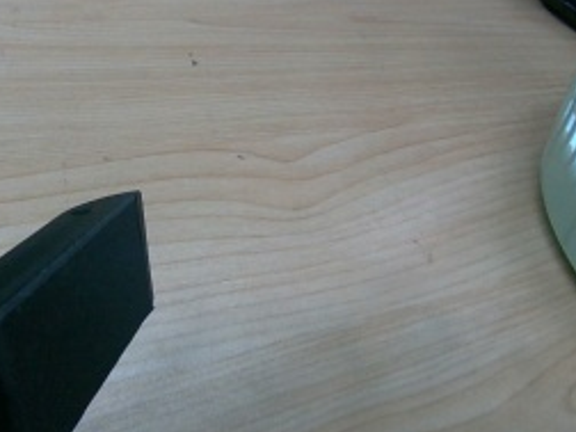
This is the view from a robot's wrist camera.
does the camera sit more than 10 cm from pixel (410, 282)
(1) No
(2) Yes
(2)
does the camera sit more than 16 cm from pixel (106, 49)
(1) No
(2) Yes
(2)
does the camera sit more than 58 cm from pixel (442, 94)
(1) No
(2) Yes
(1)
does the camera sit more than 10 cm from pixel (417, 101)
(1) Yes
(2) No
(1)
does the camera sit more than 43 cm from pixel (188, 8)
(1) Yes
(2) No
(2)
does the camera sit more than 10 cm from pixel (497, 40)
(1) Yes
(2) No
(1)
